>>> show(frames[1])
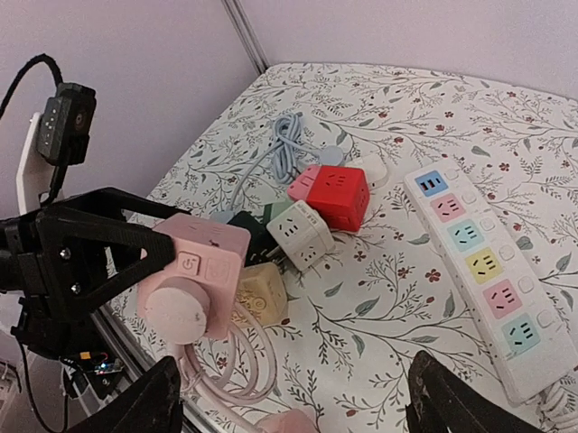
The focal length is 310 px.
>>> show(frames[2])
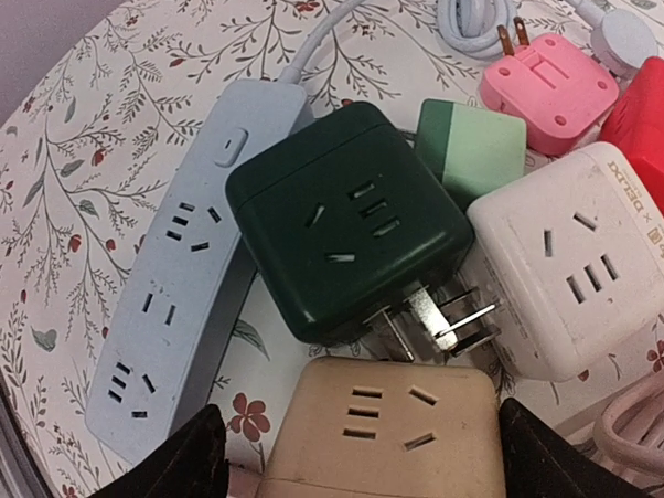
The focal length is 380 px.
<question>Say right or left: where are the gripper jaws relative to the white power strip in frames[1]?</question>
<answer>left</answer>
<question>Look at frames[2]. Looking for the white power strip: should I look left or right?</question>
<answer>left</answer>
